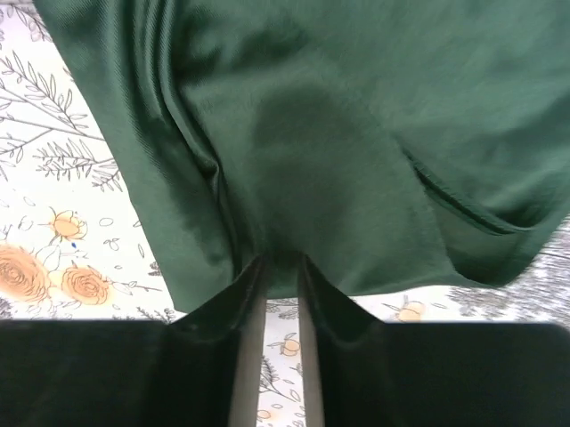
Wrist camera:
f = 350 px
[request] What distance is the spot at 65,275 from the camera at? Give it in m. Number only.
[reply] 0.192
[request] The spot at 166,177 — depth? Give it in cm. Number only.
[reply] 13.6
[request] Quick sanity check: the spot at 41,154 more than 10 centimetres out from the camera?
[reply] yes
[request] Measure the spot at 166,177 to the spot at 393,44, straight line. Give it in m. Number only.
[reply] 0.096
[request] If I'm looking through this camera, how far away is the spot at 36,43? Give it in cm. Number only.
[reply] 13.6
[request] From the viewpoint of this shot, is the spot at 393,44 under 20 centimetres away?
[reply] yes
